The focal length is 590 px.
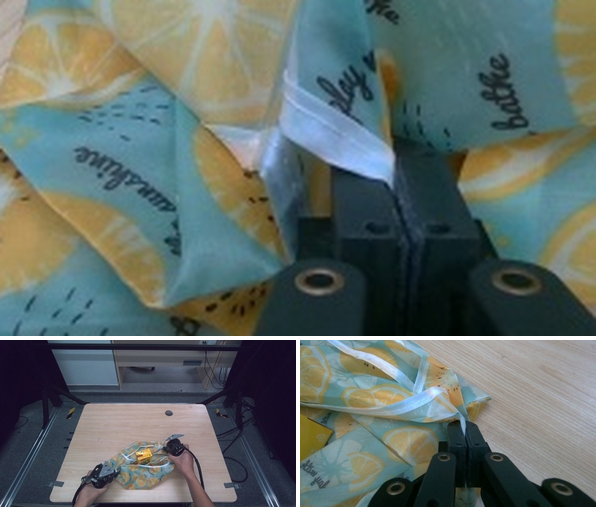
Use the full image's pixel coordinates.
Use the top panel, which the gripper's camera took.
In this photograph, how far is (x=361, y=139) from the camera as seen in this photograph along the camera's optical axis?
0.094m

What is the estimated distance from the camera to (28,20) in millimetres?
150

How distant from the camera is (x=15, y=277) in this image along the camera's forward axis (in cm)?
10.2

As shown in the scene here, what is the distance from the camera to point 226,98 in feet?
0.355

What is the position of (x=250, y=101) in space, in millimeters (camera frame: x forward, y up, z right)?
(107, 12, -9)

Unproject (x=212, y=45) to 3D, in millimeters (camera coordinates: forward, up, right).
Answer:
(108, 23, -16)

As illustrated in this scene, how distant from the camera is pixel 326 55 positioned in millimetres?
94

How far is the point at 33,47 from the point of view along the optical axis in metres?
0.141

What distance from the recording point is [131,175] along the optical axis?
4.36 inches

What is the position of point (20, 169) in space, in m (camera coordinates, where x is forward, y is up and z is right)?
(0.114, 0.000, -0.053)

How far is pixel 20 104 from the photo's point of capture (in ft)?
0.428

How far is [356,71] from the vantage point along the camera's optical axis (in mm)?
94
